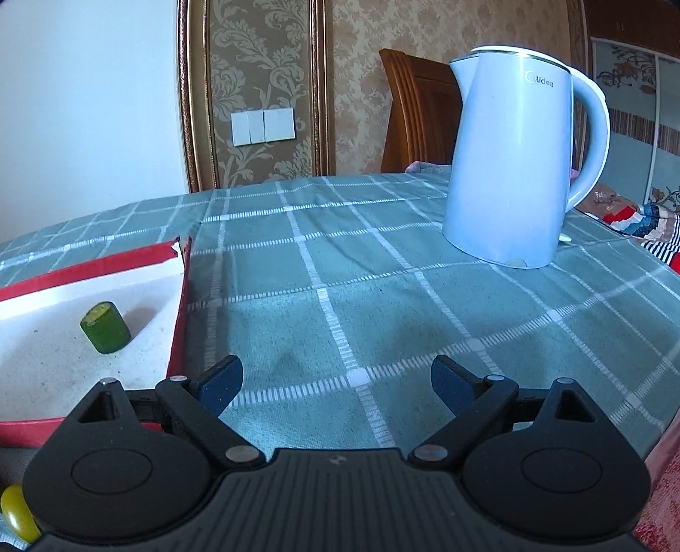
How far from the camera would you say pixel (328,339) is?
21.5 cm
I'd like to know the distance between pixel (172,314) and pixel (117,71).
77.4 cm
Is pixel (172,314) more in the foreground than pixel (555,212)?
yes
How far back from the lens is pixel (576,294)?
25.7 cm
Measure pixel (328,339) to pixel (165,141), straight line.
78.3 cm
